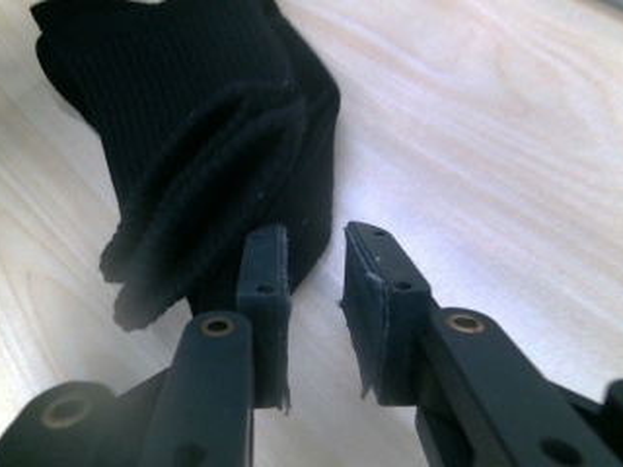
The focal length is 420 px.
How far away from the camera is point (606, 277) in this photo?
0.429 feet

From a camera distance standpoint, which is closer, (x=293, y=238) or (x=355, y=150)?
(x=293, y=238)

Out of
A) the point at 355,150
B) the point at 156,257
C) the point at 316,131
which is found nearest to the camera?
the point at 156,257

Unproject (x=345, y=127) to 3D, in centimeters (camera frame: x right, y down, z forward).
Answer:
(1.2, -3.9, 15.8)

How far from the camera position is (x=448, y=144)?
0.151 metres

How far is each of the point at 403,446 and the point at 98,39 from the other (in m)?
0.171

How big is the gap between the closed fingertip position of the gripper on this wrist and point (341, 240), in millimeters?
28

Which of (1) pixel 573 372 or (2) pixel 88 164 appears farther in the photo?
(2) pixel 88 164

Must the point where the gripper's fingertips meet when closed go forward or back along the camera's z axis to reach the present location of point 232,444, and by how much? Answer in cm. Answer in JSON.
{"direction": "back", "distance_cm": 6.6}

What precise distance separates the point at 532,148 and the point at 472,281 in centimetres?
5.1

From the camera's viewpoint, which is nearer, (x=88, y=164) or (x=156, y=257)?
(x=156, y=257)

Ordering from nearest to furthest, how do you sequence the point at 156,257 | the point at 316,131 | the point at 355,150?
the point at 156,257
the point at 316,131
the point at 355,150

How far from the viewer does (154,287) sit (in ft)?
0.366

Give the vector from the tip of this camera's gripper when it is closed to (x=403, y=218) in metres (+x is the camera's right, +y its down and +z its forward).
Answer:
(0.031, -0.011, 0.030)

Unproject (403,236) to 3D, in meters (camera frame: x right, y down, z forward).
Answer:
(0.030, 0.001, 0.141)

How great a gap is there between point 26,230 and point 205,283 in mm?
101

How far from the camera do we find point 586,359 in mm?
124

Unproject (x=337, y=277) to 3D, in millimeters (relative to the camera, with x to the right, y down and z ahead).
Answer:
(8, 14, 133)

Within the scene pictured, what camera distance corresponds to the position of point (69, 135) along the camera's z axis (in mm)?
171

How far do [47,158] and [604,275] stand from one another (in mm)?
205

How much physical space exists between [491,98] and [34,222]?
0.179 meters

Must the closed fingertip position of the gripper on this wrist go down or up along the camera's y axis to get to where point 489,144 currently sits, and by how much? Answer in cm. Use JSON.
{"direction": "up", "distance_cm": 3.7}

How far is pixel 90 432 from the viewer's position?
5.1 centimetres

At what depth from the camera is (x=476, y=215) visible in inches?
5.56

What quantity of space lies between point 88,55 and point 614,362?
19.5 cm

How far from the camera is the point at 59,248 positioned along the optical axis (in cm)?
15.2

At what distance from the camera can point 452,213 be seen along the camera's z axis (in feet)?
0.466
